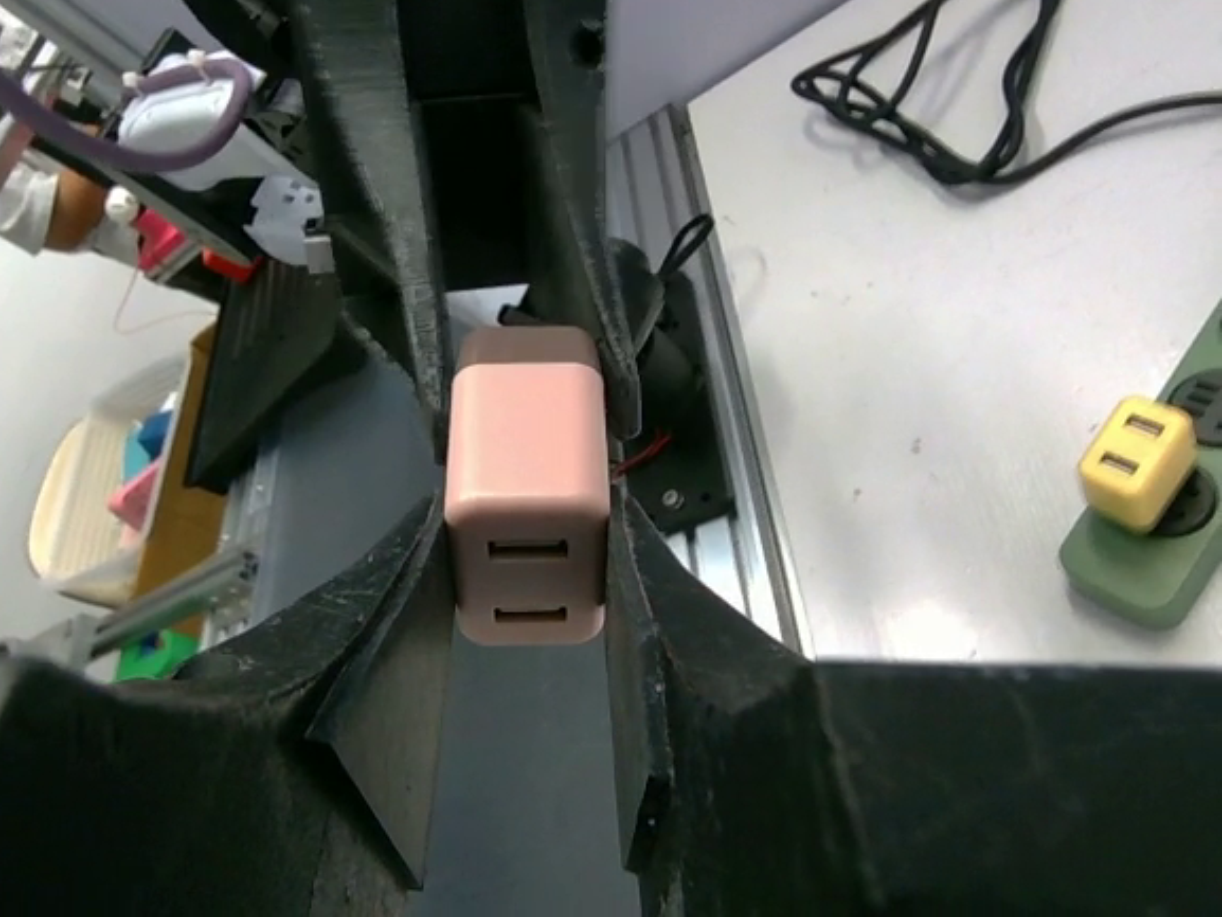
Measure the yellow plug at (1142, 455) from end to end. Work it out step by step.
Physical size ≈ 4.9 cm
Edges: (1103, 515), (1175, 407)
Size in pixels = √((1175 - 1103)² + (515 - 407)²) = 130 px
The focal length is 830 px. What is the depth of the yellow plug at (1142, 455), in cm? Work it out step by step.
Distance from the camera = focal length · physical size / size in pixels = 830 · 4.9 / 130 = 31.3 cm
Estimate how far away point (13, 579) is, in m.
1.420
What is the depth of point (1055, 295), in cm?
44.6
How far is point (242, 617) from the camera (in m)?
0.808
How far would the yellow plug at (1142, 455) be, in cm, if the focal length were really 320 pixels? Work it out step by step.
Distance from the camera = focal length · physical size / size in pixels = 320 · 4.9 / 130 = 12.1 cm
